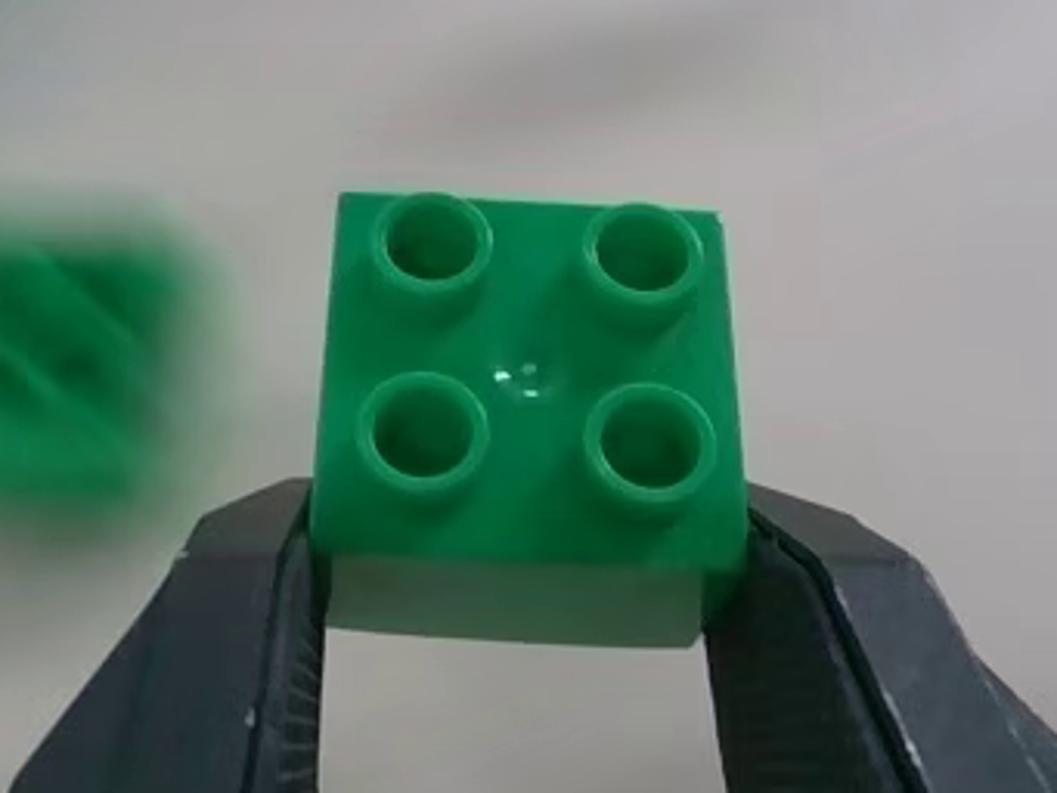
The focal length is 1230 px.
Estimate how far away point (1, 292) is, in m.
0.16
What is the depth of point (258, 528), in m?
0.09
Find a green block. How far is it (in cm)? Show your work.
Pixel: (531, 425)
Endpoints: (521, 641), (547, 205)
Size in pixels = √((547 - 521)² + (641 - 205)²) = 437 px
Real size ≈ 3.5 cm
Depth = focal length · real size / size in pixels = 1230 · 3.5 / 437 = 9.9 cm
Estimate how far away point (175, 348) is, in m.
0.16
